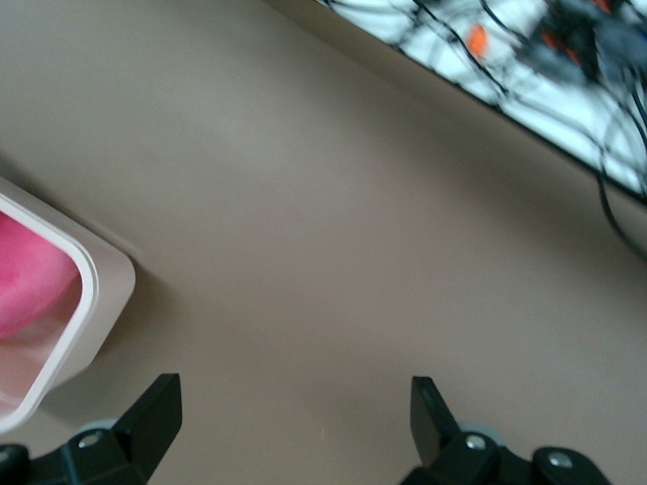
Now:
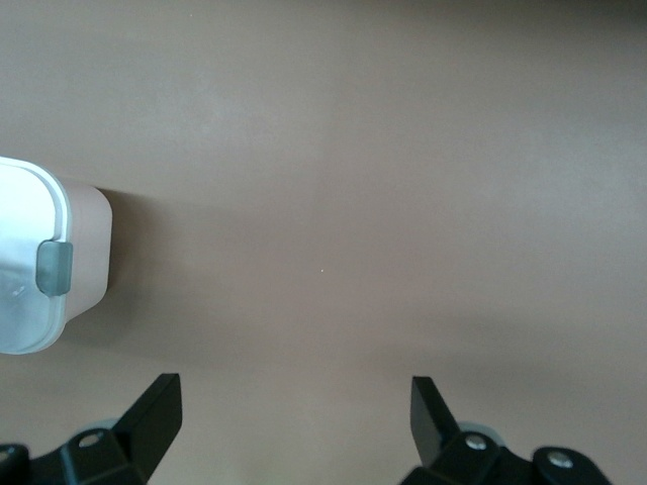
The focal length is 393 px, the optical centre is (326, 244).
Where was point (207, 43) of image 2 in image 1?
[304, 166]
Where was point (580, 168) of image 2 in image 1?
[625, 436]
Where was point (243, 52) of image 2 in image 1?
[336, 188]
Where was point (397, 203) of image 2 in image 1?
hidden
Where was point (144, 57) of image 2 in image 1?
[236, 152]
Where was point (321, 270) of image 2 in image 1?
[326, 432]
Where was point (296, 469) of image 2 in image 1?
out of view
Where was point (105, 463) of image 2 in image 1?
on the gripper
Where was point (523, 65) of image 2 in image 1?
[601, 313]
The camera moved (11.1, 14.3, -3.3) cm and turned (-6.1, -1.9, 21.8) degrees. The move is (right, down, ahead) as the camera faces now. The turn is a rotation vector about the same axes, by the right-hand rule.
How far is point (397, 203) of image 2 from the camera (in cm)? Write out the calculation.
In image 1: hidden, so can't triangulate
Depth ≈ 57.9 cm
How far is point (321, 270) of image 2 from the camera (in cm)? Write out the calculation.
In image 1: (326, 432)
Lens distortion: small
Without the rotation = (326, 432) rotated by (6.1, 1.9, -21.8) degrees = (398, 369)
Parallax in y = 369 - 270 = 99 px
Pixels from centre = 369 - 244 = 125 px
Depth = (focal length × move down - pixels from centre × move ahead) / parallax = (393 × 14.3 - 125 × (-3.3)) / 99 = (5619.9 - (-412.5)) / 99 = 6032.4 / 99 = 60.9 cm
